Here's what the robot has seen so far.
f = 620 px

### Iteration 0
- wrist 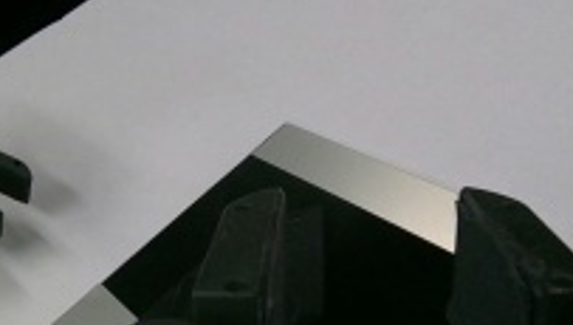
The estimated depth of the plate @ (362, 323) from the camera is 23.6 centimeters.
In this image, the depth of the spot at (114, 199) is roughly 34.4 centimeters.
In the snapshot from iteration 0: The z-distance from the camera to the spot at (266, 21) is 43.9 centimeters.

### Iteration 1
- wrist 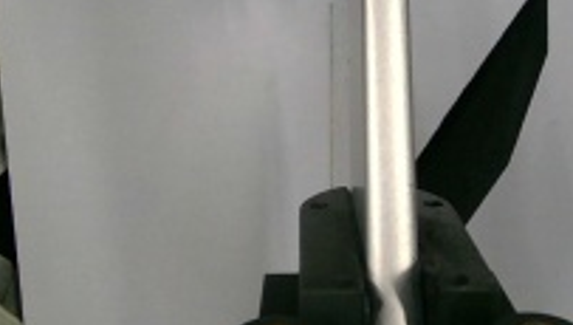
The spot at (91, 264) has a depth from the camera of 30.5 centimeters.
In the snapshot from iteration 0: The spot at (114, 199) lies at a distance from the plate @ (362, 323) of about 17.0 centimeters.
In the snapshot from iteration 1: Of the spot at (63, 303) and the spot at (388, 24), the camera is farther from the spot at (63, 303).
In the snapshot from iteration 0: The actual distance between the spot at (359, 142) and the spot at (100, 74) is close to 22.2 centimeters.
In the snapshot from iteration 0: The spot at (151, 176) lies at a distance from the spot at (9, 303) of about 9.7 centimeters.
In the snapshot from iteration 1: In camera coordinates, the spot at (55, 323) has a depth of 30.2 centimeters.
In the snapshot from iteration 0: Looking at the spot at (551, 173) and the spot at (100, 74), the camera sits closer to the spot at (551, 173).
